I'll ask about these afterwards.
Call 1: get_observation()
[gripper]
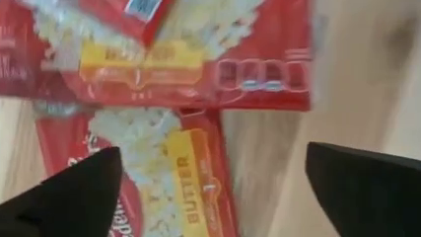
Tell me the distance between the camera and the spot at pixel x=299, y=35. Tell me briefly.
Looks like 138 millimetres.
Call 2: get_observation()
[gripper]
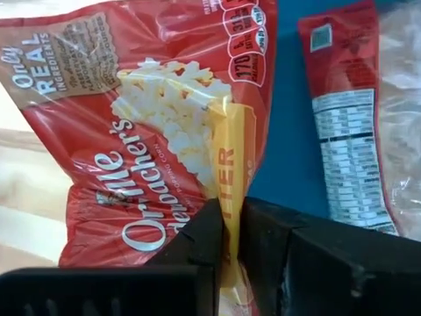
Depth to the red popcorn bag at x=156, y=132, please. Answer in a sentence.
The depth is 119 millimetres.
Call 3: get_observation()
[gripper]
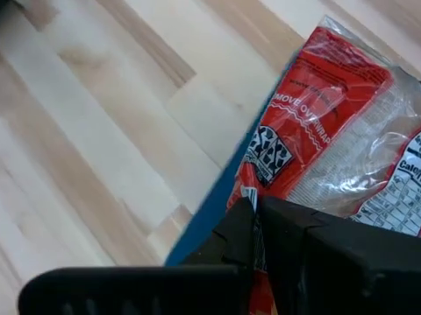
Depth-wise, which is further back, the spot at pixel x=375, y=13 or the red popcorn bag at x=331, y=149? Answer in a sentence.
The spot at pixel x=375, y=13 is the more distant one.
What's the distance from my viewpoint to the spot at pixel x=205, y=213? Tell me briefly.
About 167 millimetres from the camera.
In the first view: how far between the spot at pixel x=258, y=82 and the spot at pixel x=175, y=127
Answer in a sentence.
My estimate is 46 millimetres.
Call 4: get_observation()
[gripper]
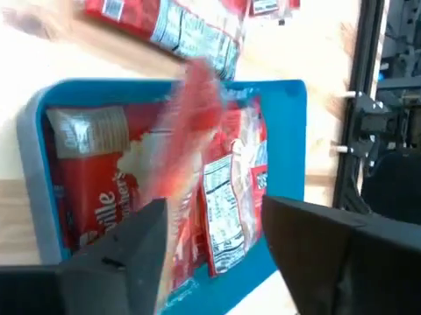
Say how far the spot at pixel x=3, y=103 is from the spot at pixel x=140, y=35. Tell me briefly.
~94 millimetres
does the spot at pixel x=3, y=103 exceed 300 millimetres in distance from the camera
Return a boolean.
False
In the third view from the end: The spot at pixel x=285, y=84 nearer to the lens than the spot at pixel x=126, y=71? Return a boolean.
False
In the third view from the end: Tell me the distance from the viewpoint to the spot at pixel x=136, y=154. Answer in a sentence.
I'd estimate 125 millimetres.
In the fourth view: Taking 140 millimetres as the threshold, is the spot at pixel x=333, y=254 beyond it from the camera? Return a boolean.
False
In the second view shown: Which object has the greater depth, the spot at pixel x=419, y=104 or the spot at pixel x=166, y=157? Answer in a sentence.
The spot at pixel x=419, y=104 is further.
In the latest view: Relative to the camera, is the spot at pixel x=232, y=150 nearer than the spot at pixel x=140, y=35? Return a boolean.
False
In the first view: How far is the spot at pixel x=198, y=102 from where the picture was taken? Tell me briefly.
143 millimetres, roughly.
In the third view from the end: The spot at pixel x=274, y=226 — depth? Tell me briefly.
70 millimetres.
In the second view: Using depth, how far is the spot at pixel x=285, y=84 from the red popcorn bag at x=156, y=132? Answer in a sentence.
It's about 106 millimetres.
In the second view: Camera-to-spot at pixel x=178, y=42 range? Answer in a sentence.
It's 114 millimetres away.
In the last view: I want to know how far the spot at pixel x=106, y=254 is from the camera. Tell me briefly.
64 millimetres, roughly.
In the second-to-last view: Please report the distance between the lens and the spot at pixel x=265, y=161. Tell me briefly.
Looks like 111 millimetres.
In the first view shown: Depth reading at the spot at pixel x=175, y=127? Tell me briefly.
Estimated at 155 millimetres.
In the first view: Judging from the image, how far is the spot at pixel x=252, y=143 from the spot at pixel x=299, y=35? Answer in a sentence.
The distance is about 59 millimetres.
